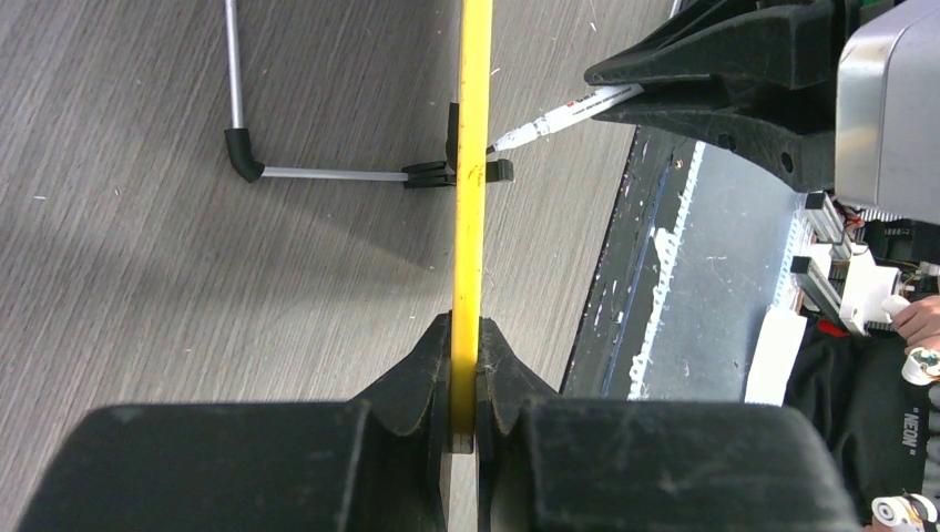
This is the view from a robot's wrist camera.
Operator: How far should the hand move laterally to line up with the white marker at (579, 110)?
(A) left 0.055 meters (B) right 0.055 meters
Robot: (B)
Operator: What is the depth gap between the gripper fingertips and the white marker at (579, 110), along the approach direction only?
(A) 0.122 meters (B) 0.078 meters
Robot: (A)
